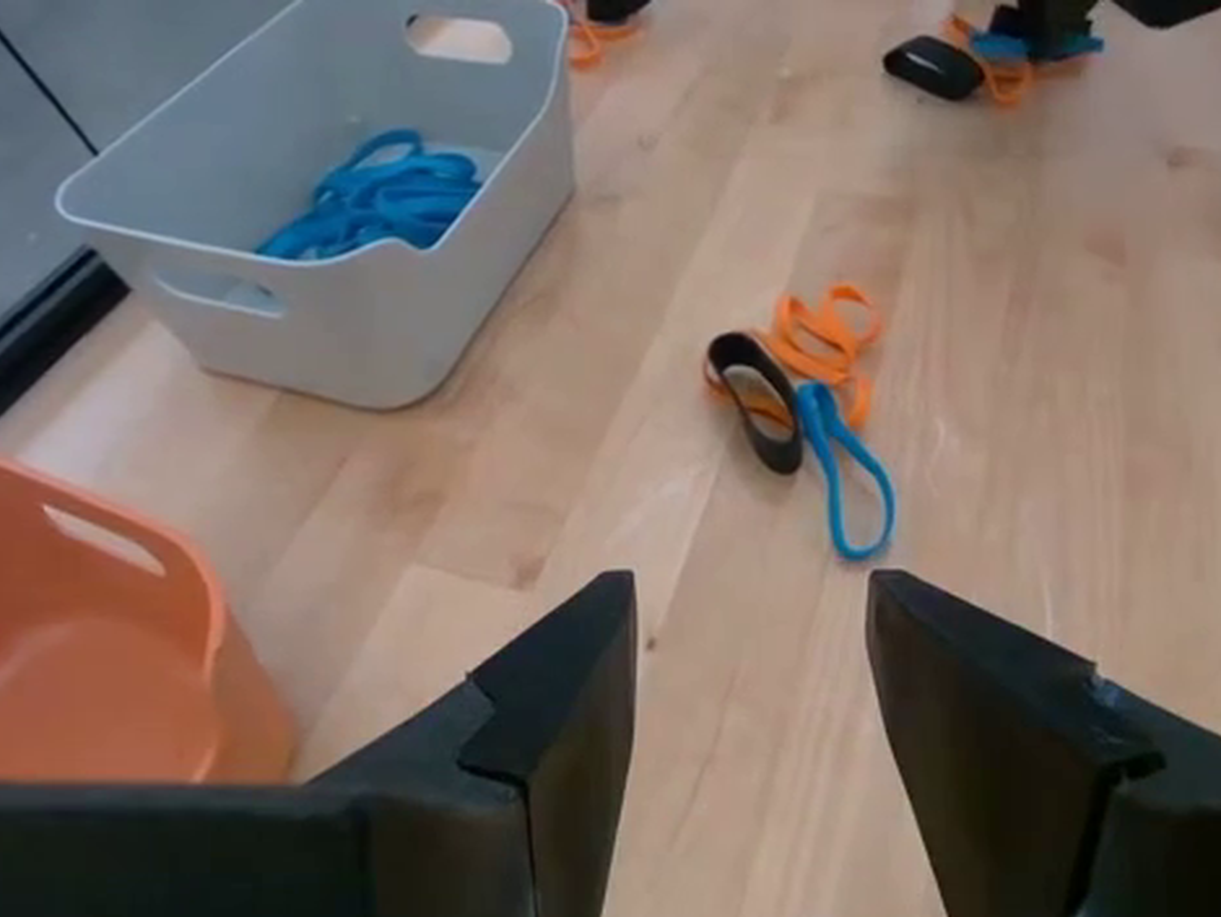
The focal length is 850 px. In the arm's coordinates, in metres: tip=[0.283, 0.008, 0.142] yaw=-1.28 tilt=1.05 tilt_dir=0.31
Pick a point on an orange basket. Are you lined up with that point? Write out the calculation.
Orange basket: at (48, 663)
Going straight down, the gripper lands at: (729, 907)
Offset right in the image ≈ -0.224 m
Offset up in the image ≈ 0.074 m
Image right, in the arm's axes = (cos(yaw), sin(yaw)) = (cos(-1.28), sin(-1.28)) = (0.287, -0.958)
Image up, in the arm's axes = (-sin(yaw), cos(yaw)) = (0.958, 0.287)
Move = offset right * image right + offset up * image up = -0.224 * (0.287, -0.958) + 0.074 * (0.958, 0.287) = (0.007, 0.236) m
Target = tip + move = (0.283, 0.008) + (0.007, 0.236) = (0.290, 0.244) m
Length of the move = sqrt(0.007^2 + 0.236^2) = 0.236 m
Lined up (within 0.02 m)? 0.236 >= 0.02, so no
